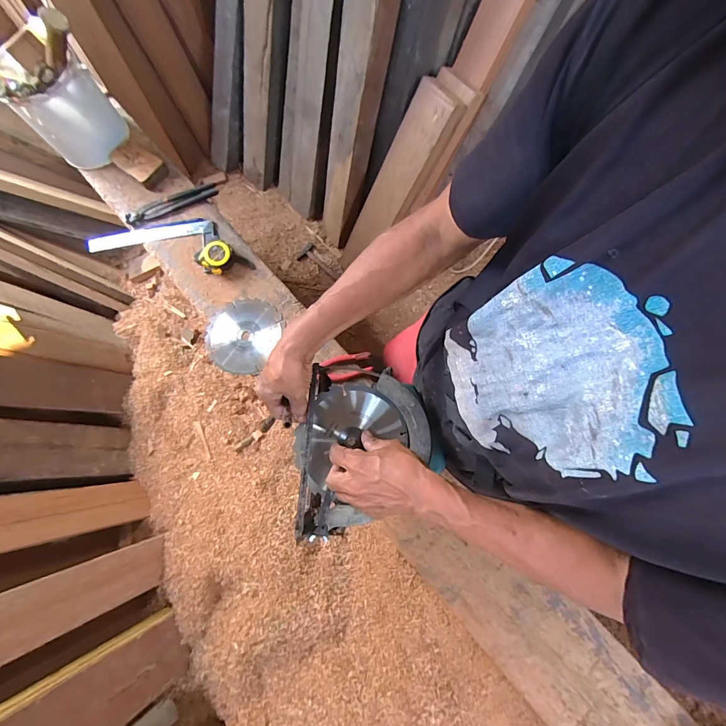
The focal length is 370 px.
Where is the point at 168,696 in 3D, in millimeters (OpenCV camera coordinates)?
(-413, 706, 782)

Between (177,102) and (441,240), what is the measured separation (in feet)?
4.37

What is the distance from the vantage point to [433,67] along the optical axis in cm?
101.4

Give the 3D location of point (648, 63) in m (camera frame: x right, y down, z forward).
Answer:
(0.134, -0.140, 0.173)

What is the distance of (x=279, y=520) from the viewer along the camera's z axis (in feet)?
2.77

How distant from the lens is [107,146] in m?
0.86

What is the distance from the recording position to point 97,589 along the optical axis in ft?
2.41

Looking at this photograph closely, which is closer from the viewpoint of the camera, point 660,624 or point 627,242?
point 627,242

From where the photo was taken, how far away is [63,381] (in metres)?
0.91

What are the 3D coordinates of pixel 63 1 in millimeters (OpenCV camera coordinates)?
(-768, -925, 945)

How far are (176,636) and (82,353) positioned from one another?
0.74 meters

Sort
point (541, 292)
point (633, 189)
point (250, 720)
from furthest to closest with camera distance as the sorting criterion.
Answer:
point (250, 720)
point (541, 292)
point (633, 189)

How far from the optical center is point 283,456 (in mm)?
949

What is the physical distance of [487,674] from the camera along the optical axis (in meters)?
0.68

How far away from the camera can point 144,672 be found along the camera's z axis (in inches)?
28.39

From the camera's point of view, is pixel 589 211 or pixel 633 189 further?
pixel 589 211

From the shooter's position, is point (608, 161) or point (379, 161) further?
point (379, 161)

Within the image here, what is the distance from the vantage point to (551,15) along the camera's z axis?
0.88m

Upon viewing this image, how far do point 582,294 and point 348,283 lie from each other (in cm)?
26.2

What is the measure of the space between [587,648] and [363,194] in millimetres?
1249

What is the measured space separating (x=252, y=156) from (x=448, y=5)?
81.3cm

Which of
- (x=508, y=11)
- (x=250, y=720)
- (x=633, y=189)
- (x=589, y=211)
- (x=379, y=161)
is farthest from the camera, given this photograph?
(x=379, y=161)

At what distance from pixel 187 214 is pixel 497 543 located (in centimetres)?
88.6
